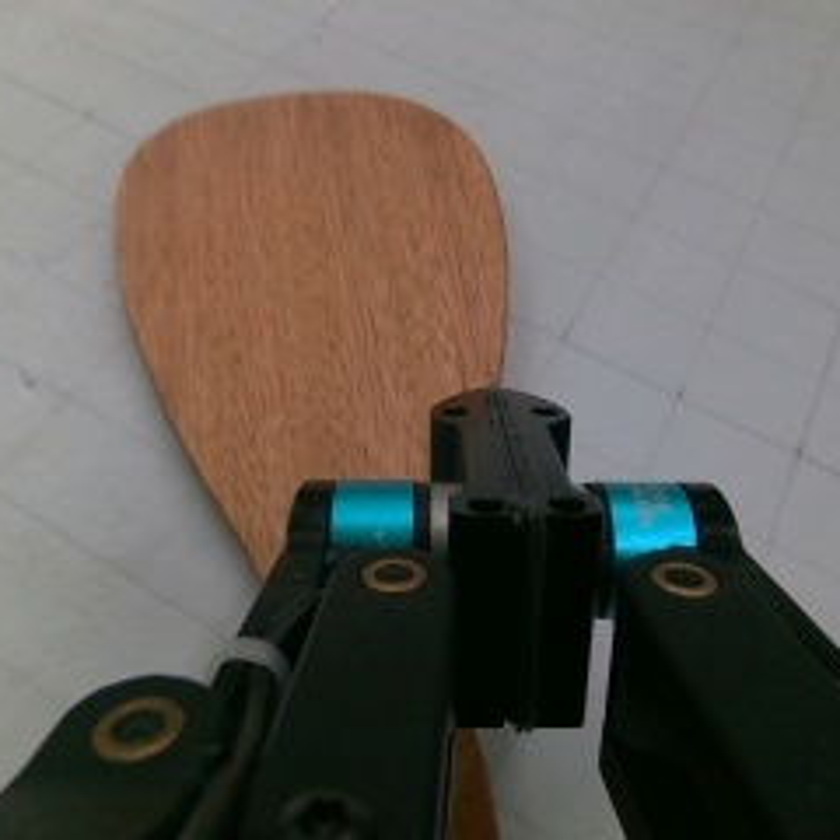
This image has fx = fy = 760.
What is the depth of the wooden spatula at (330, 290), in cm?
15.4
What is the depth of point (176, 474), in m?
0.129
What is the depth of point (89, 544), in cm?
12.2
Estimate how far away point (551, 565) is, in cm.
7.2
